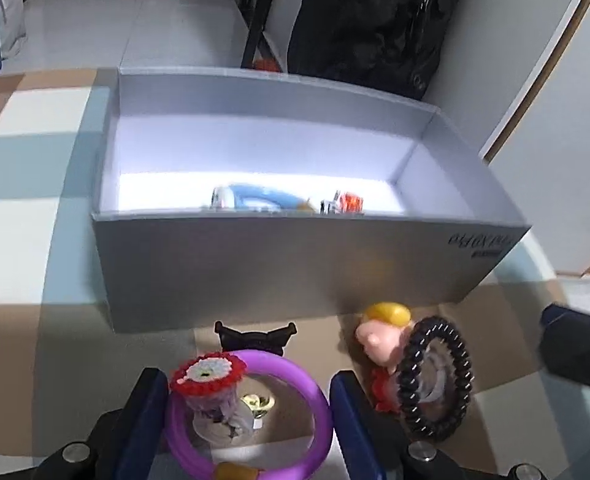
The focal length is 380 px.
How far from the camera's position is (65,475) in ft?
0.182

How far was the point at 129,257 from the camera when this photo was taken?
0.101 meters

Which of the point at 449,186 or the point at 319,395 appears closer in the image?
the point at 319,395

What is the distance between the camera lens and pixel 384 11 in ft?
1.408

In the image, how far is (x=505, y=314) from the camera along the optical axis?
207 millimetres

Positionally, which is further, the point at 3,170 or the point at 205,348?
the point at 3,170

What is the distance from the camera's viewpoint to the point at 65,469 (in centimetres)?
5.7

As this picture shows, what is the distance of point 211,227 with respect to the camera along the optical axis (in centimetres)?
10.2

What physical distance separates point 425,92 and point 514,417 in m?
0.523

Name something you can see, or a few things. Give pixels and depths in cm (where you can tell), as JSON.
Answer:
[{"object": "small doll", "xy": [383, 336], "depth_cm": 14.3}, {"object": "open grey box", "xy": [284, 268], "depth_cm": 12.8}, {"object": "purple bangle", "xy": [312, 428]}, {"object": "black bow clip", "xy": [254, 336], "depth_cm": 12.8}, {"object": "black bead bracelet", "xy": [434, 377]}]

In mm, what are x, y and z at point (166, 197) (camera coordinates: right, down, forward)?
(-65, -23, 184)

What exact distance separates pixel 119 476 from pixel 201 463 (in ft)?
0.138

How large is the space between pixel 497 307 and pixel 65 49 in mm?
1580

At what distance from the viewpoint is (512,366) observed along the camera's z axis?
0.182m

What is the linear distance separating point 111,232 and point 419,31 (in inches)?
19.53

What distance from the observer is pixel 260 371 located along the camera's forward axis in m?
0.116

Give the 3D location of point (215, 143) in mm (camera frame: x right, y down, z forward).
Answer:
(-41, -51, 192)

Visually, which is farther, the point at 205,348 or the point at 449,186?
the point at 449,186
